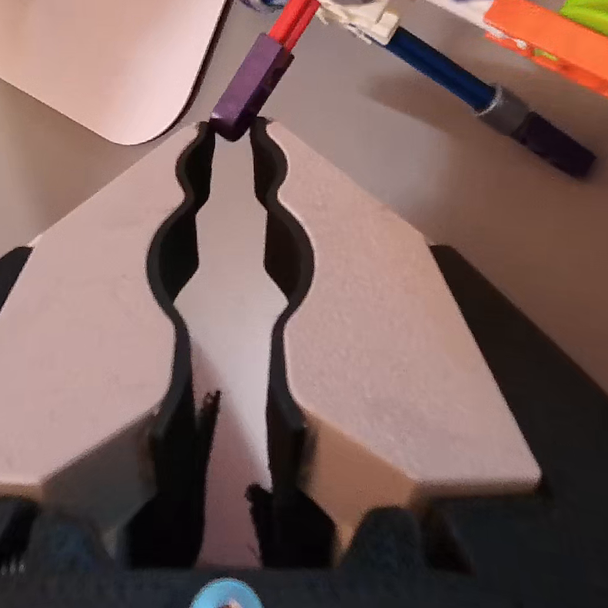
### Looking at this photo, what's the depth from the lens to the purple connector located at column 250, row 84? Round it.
It's about 0.12 meters away.

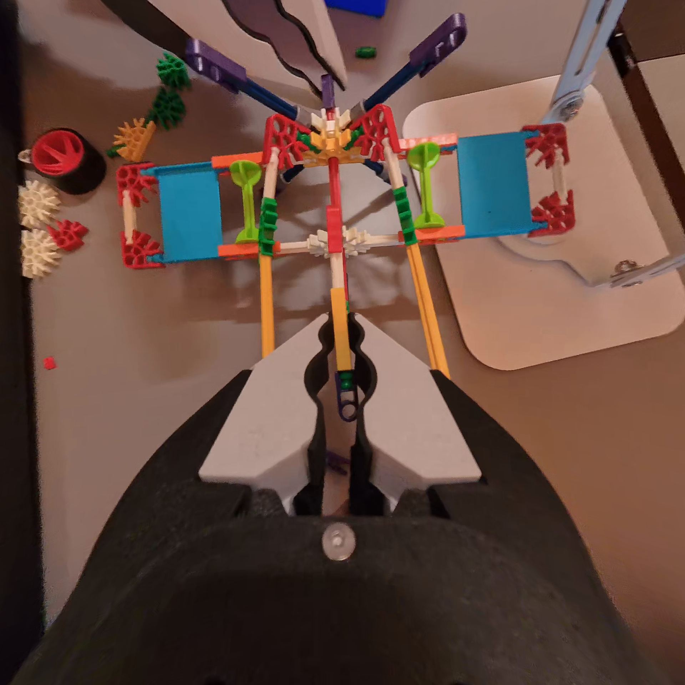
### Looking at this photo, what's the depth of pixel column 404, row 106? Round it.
It's about 0.24 meters away.

